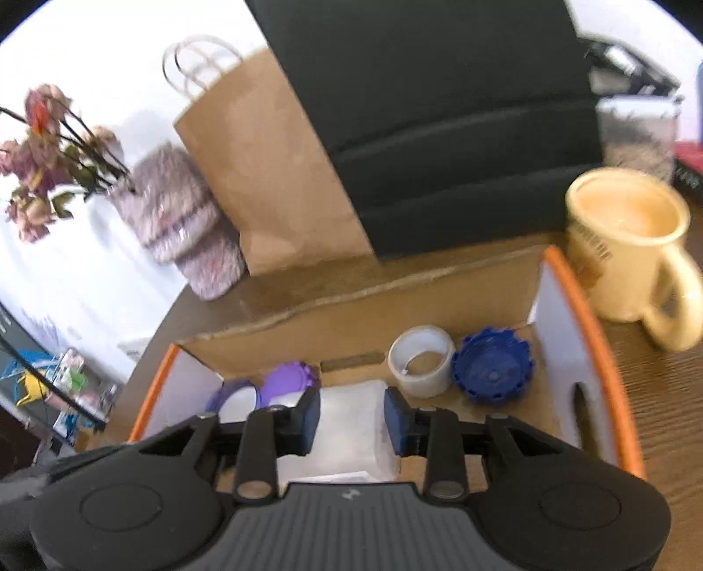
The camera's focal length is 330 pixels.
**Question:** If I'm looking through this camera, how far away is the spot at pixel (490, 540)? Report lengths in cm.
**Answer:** 4.0 cm.

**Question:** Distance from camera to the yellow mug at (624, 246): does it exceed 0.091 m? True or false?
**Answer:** True.

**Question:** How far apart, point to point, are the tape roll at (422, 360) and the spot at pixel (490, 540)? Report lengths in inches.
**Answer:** 7.8 in.

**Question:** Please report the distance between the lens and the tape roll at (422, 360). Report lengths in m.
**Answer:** 0.236 m.

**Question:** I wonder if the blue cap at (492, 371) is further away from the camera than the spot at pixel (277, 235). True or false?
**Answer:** False.

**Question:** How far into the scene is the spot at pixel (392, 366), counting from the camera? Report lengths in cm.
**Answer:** 22.1 cm.

